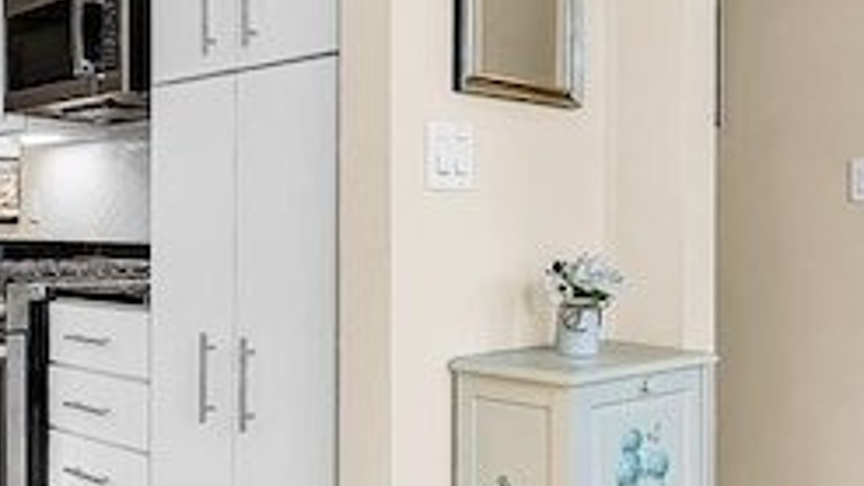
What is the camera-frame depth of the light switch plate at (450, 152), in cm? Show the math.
Opposite edges: (450, 122), (450, 190)
Real size across the view ~ 12.3 cm
Size in the image = 190 - 122 = 68 px
Focal length ~ 1130 px
Distance from the camera = focal length * real size / size in the image = 1130 * 12.3 / 68 = 204.4 cm
